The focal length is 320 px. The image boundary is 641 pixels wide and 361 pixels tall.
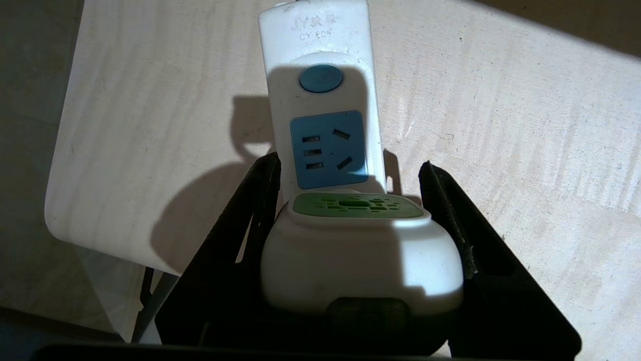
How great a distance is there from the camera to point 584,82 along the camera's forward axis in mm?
161

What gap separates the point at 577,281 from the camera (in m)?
0.172

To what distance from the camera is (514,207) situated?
16.9cm

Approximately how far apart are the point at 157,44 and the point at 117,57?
0.025m

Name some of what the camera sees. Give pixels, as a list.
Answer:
- small white table (501, 150)
- power strip (320, 100)

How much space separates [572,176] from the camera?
6.44 inches

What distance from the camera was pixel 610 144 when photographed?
0.524 ft

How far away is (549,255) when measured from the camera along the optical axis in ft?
0.554

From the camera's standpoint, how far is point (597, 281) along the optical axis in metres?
0.172

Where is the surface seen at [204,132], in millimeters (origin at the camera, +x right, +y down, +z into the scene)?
(-68, -28, 183)

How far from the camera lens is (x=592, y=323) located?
0.600 ft

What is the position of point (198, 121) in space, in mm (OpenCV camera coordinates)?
(-70, -34, 182)

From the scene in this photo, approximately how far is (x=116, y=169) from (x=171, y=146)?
0.120 feet

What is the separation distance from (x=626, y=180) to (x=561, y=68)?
66 millimetres

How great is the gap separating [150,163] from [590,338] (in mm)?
278
